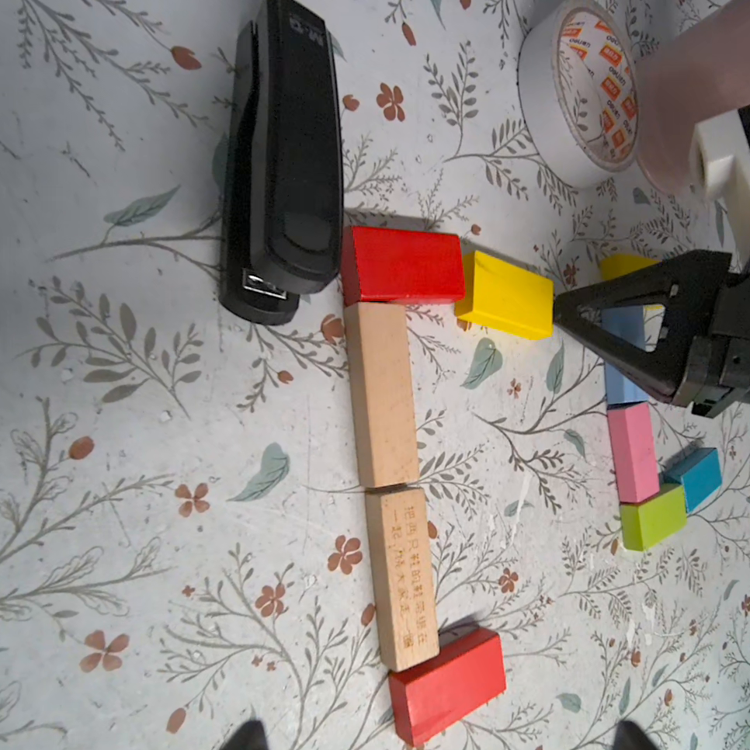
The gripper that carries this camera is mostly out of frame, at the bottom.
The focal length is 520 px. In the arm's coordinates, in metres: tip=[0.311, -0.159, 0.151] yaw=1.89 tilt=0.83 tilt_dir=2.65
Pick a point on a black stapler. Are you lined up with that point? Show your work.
Black stapler: pixel (288, 148)
Going straight down, the gripper lands at: (223, 614)
Gap right in the picture ~ 0.003 m
Gap up in the picture ~ 0.150 m
Picture right, in the arm's axes = (cos(yaw), sin(yaw)) = (cos(1.89), sin(1.89)) = (-0.314, 0.949)
Picture up, in the arm's axes = (-sin(yaw), cos(yaw)) = (-0.949, -0.314)
Move = gap right * picture right + gap up * picture up = 0.003 * (-0.314, 0.949) + 0.150 * (-0.949, -0.314) = (-0.143, -0.044) m
Goal = tip + move = (0.311, -0.159) + (-0.143, -0.044) = (0.168, -0.203) m
Length of the move = sqrt((-0.143)**2 + (-0.044)**2) = 0.150 m
Lined up (within 0.02 m)? 0.150 >= 0.02, so no
